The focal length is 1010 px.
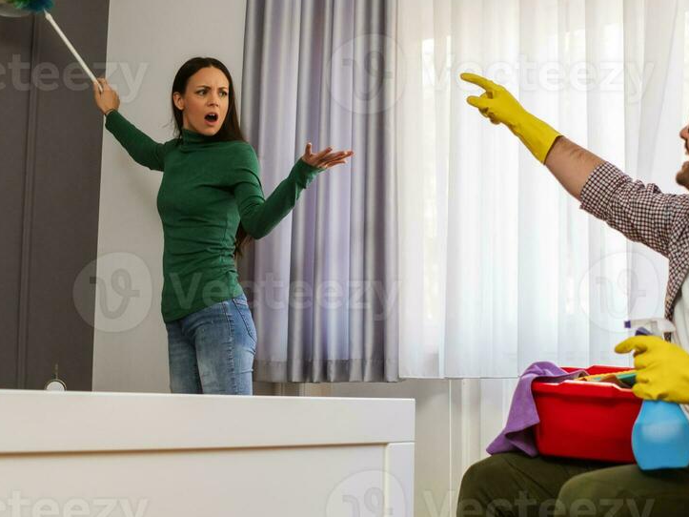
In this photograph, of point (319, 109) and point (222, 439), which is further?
point (319, 109)

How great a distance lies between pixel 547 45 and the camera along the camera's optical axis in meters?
2.62

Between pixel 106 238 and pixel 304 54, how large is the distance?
116 centimetres

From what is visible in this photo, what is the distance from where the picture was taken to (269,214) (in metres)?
2.44

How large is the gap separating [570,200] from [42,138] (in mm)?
2007

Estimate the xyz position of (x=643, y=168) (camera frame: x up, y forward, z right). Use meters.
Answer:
(0.21, 2.29, 0.69)

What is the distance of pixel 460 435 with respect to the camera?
2.70 m

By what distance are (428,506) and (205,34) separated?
5.82 ft

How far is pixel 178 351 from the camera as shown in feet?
8.41

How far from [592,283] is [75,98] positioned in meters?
2.15

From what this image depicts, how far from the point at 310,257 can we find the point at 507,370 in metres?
0.71

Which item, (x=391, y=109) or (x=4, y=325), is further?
(x=4, y=325)

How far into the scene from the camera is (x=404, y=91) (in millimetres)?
2867

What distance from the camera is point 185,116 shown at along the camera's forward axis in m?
2.61

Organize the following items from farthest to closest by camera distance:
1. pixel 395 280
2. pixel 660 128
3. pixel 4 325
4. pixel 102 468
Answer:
pixel 4 325 > pixel 395 280 > pixel 660 128 > pixel 102 468

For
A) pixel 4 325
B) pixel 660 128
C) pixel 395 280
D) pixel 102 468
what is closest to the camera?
pixel 102 468

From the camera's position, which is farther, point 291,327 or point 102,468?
point 291,327

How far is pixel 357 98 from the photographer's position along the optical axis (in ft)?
9.54

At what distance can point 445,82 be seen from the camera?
278 cm

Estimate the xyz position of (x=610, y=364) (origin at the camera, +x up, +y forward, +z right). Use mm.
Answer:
(-253, 2356, 636)

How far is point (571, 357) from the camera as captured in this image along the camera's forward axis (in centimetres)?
244

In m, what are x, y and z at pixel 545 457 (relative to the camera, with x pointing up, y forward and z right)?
(-0.31, 1.55, 0.32)

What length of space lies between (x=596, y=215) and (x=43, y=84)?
2502 mm
